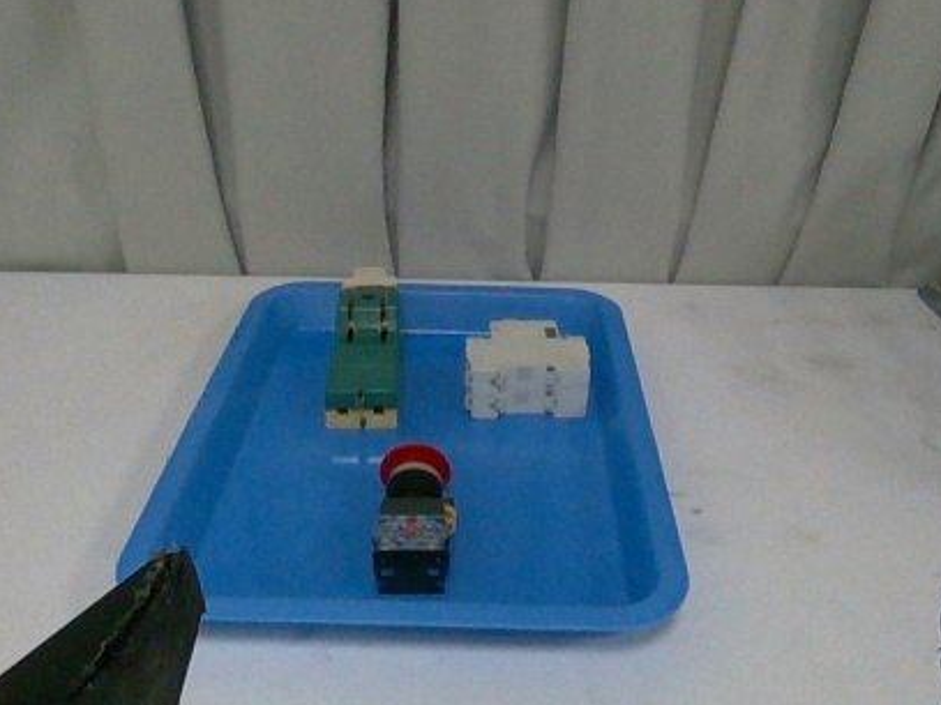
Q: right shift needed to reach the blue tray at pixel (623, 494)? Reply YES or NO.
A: YES
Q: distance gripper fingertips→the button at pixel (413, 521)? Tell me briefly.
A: Something like 36 cm.
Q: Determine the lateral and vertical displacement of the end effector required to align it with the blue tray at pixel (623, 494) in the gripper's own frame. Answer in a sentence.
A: Go 7 cm right and 24 cm down.
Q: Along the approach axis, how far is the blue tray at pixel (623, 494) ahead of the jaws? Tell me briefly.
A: Around 32 cm forward.
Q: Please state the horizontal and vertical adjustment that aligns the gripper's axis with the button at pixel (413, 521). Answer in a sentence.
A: It's 4 cm left and 22 cm down in the gripper's frame.
